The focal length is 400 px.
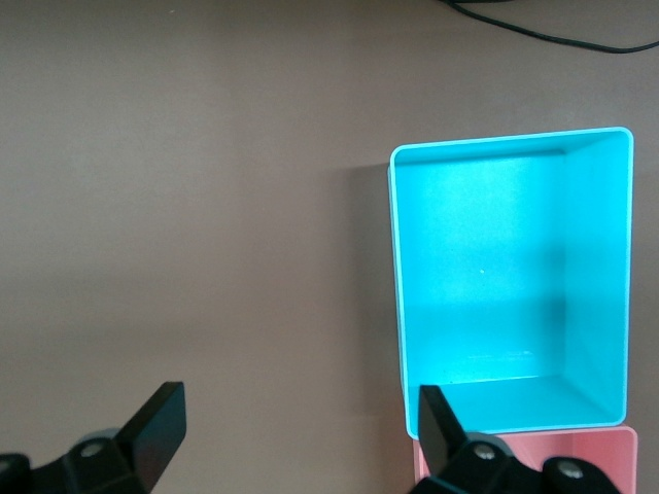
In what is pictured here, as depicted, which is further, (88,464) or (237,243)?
(237,243)

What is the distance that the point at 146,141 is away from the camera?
0.493 m

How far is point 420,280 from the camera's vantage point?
1.693 ft

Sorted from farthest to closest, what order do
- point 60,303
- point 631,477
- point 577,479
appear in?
point 60,303, point 631,477, point 577,479

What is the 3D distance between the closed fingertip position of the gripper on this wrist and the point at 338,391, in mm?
398

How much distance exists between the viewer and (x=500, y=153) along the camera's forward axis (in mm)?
484

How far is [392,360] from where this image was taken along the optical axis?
531 millimetres

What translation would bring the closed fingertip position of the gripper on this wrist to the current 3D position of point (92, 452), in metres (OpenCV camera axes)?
(-0.052, -0.006, -0.060)

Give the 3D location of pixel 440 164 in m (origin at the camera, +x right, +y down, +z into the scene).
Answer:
(0.134, -0.105, 0.494)

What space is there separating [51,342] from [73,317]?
0.048m

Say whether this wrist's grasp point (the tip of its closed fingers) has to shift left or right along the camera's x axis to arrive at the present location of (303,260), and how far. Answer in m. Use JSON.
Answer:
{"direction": "left", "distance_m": 0.026}

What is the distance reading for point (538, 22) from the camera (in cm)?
46.8

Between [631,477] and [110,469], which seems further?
[631,477]

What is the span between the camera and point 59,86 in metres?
0.485

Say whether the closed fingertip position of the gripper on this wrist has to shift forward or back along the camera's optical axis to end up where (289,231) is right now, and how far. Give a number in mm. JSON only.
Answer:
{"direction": "forward", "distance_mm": 344}

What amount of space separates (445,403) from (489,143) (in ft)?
1.119

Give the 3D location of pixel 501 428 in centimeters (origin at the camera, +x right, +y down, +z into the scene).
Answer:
(19.1, 20.3, 44.5)

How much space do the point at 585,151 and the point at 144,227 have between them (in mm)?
543

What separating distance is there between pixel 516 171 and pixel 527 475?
45.9 centimetres

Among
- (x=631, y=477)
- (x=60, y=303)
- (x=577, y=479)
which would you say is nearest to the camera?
(x=577, y=479)

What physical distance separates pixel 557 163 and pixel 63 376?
70.8cm

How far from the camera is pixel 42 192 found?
50.4cm

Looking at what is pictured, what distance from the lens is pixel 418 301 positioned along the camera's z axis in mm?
520

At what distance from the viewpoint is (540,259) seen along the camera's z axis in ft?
1.676

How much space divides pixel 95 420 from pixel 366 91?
57.2 cm

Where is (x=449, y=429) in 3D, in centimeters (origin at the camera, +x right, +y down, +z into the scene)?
(3.5, 5.3, 11.6)

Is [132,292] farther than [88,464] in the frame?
Yes
